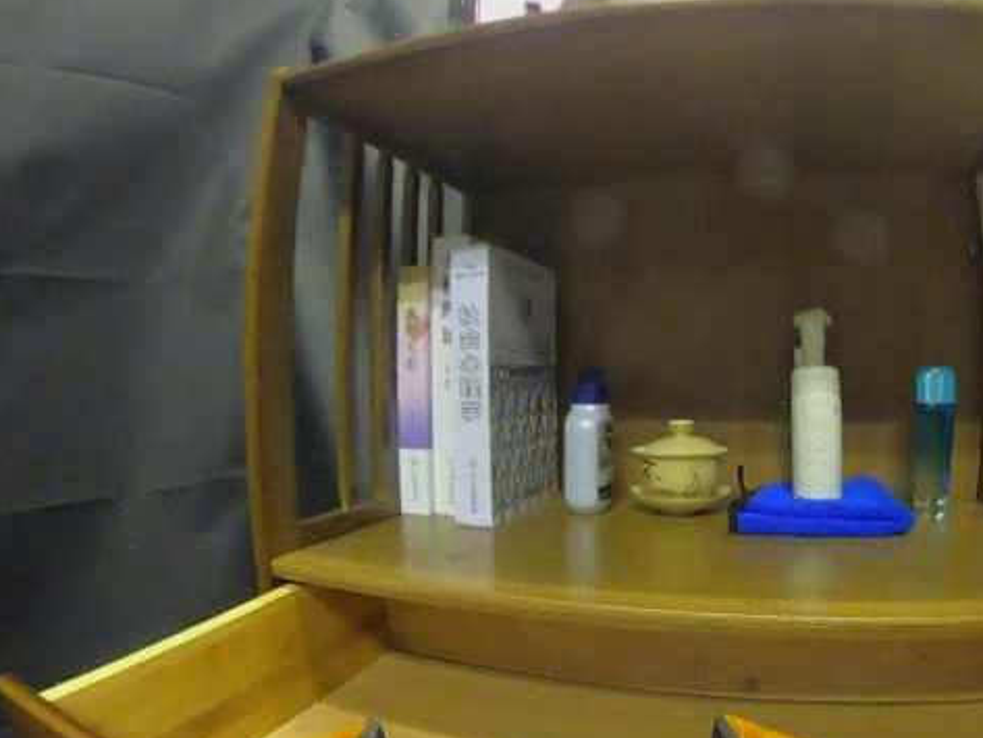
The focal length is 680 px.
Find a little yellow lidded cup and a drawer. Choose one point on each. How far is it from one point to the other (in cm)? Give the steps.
Little yellow lidded cup: at (682, 466), depth ≈ 54.7 cm
Drawer: at (196, 687), depth ≈ 31.4 cm
Offset across the image ≈ 32.8 cm
Depth offset = 54.7 - 31.4 = 23.3 cm
Distance = √(offset across the image² + depth offset²) = √(32.8² + 23.3²) = 40.2 cm
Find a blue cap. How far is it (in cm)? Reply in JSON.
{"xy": [591, 387], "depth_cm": 57.6}
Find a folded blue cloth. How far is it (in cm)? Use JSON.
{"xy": [824, 510], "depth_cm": 48.2}
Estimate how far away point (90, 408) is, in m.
0.783
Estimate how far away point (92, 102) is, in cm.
70.3
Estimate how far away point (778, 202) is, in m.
0.618
